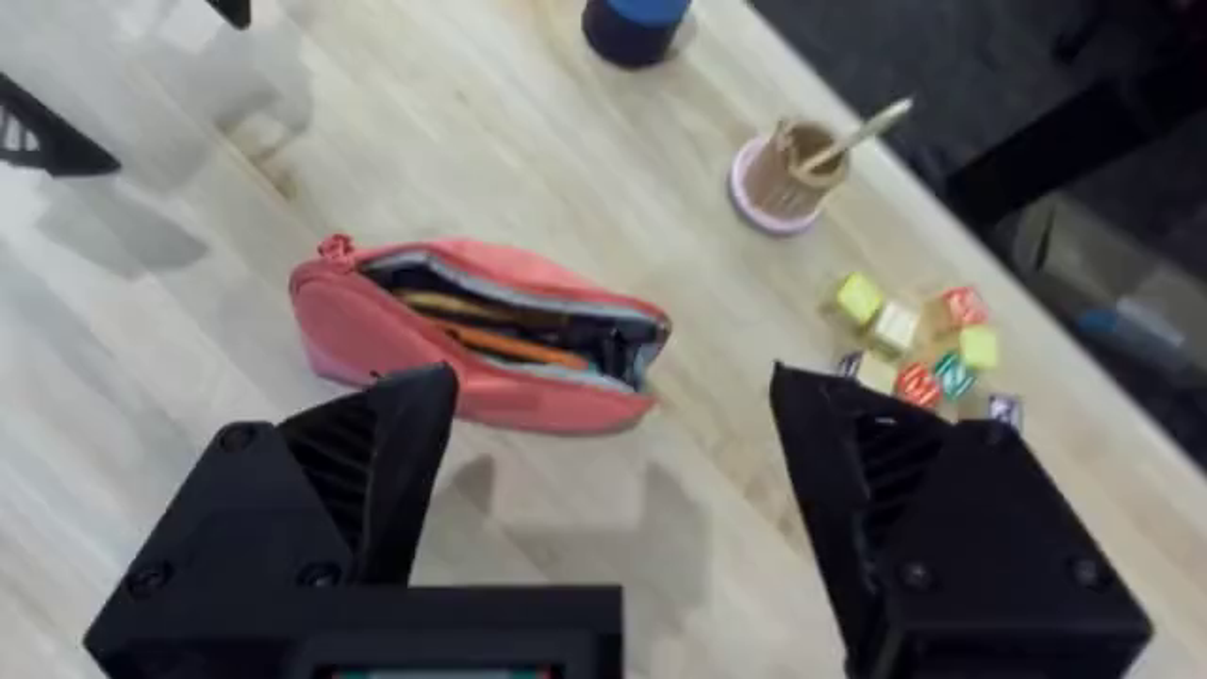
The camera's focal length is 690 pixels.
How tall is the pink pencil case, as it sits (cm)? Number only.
9.5
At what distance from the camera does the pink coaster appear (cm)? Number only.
54.2
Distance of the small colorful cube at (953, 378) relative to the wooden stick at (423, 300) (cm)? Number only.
39.0
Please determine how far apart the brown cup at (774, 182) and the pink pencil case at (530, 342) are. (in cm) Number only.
22.1
